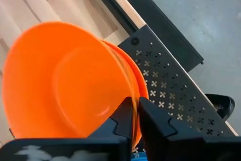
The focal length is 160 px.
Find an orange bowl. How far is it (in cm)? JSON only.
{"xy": [66, 89], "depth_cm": 15.6}
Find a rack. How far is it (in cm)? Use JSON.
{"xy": [174, 83], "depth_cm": 18.3}
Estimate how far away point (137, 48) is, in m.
0.19
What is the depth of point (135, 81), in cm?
12.9
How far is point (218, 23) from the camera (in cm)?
112.7
